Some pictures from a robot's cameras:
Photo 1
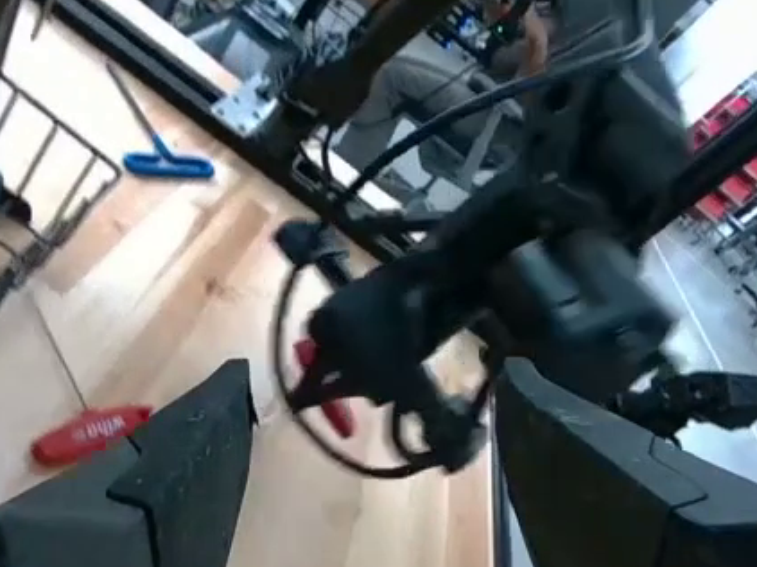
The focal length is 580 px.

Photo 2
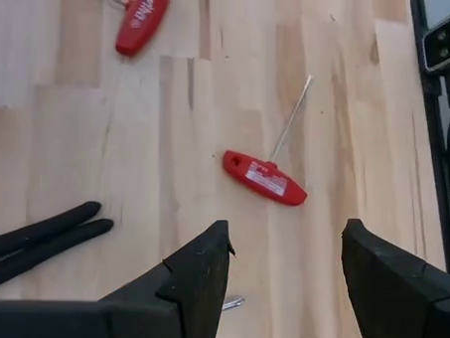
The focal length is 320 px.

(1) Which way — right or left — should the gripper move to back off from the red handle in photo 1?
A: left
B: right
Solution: B
